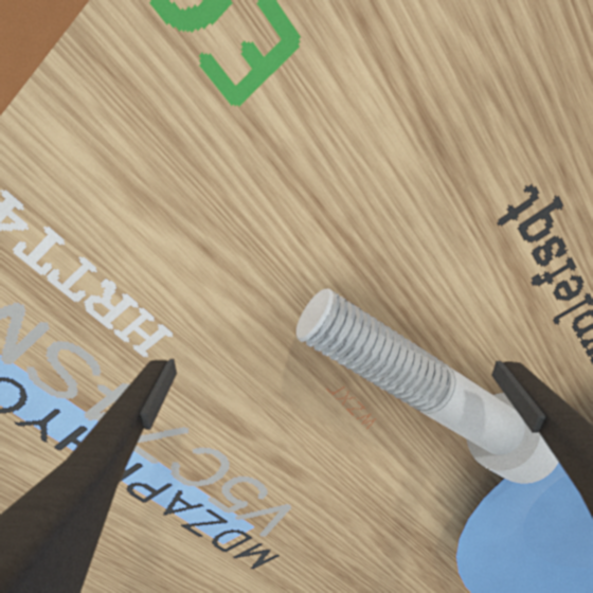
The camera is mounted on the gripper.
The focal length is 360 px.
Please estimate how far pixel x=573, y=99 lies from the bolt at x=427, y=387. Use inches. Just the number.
4
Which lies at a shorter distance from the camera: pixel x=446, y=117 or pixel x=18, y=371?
pixel x=446, y=117
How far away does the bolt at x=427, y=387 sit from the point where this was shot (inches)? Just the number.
5
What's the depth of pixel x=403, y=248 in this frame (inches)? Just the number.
5
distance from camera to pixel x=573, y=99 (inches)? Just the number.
4
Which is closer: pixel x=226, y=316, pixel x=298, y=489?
pixel x=226, y=316
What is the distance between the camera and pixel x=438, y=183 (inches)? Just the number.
4
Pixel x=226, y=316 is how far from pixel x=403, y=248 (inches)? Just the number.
3
